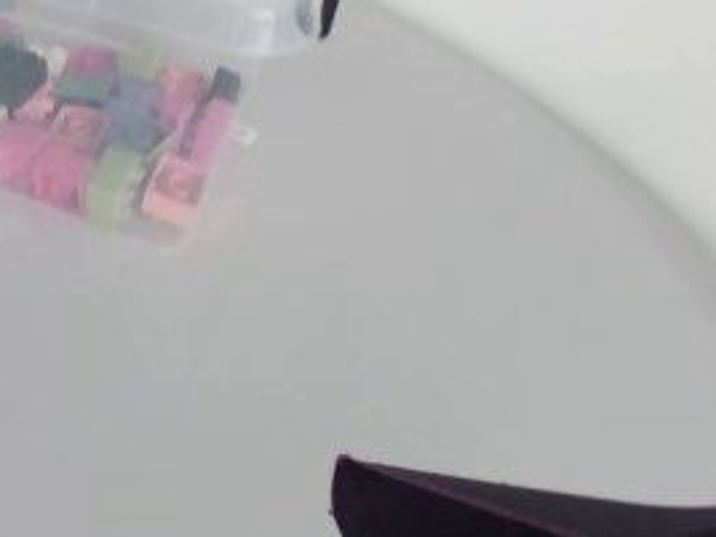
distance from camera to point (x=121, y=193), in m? Somewhere near 0.288 m.
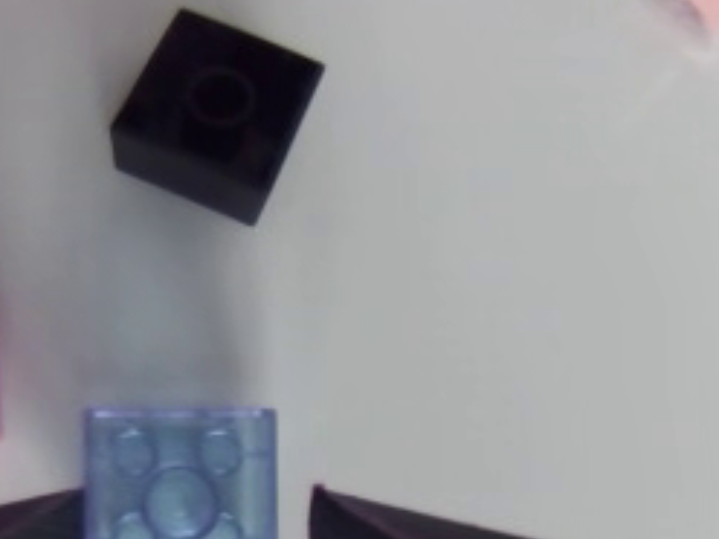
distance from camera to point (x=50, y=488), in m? Somewhere near 0.111 m.
